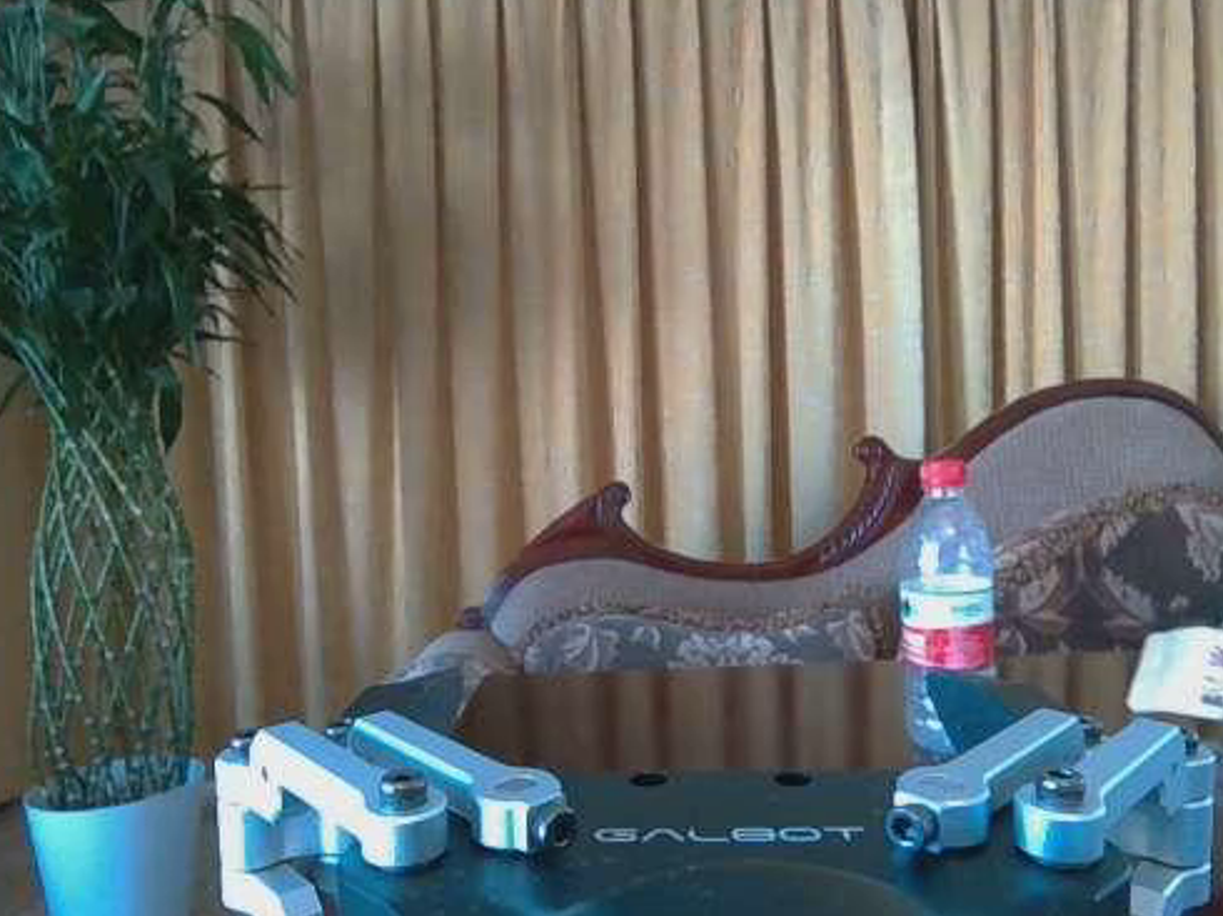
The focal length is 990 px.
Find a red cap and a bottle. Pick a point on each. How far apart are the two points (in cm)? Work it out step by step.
Red cap: at (939, 477), depth: about 70.6 cm
Bottle: at (947, 560), depth: about 69.2 cm
Offset in the image plane: about 5.8 cm
Depth offset = 70.6 - 69.2 = 1.4 cm
Distance = sqrt(offset in the image plane^2 + depth offset^2) = sqrt(5.8^2 + 1.4^2) = 6.0 cm
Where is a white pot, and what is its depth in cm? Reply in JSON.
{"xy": [113, 864], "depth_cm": 186.5}
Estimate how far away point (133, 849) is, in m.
1.884
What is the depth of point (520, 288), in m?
2.622
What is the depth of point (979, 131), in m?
2.613
